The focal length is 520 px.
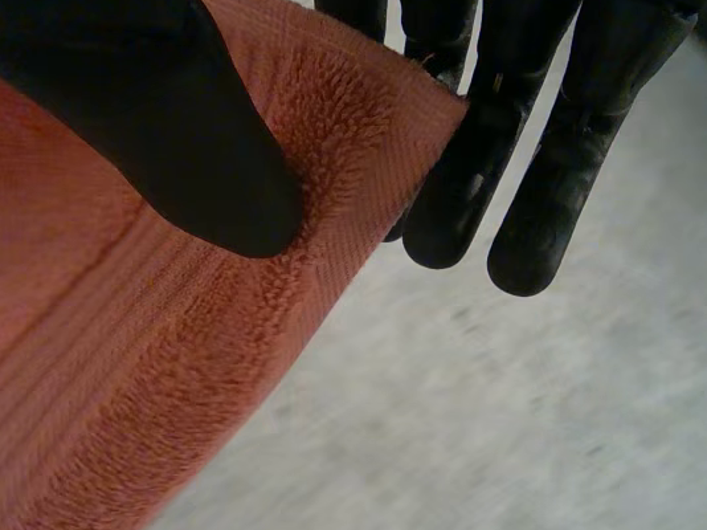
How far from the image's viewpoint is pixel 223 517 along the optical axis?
19.97 inches

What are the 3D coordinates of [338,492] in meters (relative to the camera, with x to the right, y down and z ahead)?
(-0.016, 0.242, 0.548)

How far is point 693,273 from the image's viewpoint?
84.9 centimetres

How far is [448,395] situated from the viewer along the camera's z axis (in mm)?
627

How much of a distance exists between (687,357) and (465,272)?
393mm

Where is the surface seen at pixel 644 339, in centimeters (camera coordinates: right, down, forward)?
(43.3, 11.2, 76.4)

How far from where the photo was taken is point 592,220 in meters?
0.815

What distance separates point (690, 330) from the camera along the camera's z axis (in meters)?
0.802

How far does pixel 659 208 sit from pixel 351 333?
24.06 inches

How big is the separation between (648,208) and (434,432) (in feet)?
1.836

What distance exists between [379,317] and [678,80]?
0.851 meters

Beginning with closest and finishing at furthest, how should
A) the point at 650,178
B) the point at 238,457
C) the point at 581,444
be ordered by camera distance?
the point at 238,457, the point at 581,444, the point at 650,178

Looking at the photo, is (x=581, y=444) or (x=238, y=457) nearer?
(x=238, y=457)

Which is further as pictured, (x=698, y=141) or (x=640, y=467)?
(x=698, y=141)

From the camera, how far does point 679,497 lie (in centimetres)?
68.5

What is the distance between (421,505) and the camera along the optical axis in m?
0.572

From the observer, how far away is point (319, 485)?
54.5cm

